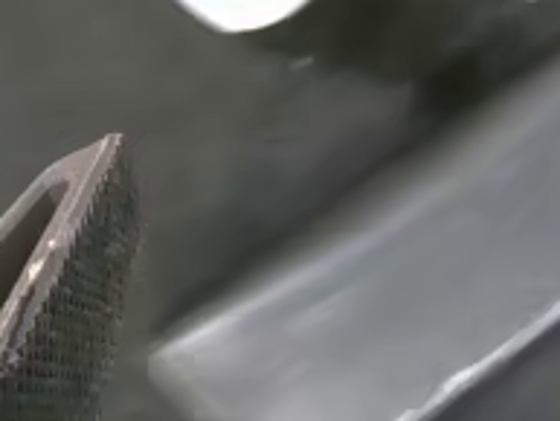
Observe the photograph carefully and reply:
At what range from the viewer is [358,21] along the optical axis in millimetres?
283

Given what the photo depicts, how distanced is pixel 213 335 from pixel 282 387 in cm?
2.3

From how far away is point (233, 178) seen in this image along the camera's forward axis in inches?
11.03

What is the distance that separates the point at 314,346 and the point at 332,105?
2.99 inches

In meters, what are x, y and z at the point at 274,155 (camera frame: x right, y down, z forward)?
(0.000, -0.016, 0.281)

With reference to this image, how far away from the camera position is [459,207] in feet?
0.811

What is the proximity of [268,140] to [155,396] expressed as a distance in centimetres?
8.1

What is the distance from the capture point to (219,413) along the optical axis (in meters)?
0.245

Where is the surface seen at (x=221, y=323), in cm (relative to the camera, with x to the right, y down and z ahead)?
(-1.3, 2.8, 24.1)

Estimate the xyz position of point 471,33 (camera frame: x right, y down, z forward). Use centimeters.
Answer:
(6.0, -5.5, 28.4)

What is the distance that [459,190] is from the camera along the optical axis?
0.247m

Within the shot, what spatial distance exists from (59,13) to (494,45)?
0.425 ft

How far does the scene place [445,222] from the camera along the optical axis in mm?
247

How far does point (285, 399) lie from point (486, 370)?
2.20 inches

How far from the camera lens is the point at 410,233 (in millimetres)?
246

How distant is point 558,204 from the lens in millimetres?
251

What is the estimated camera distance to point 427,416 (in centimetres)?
25.5
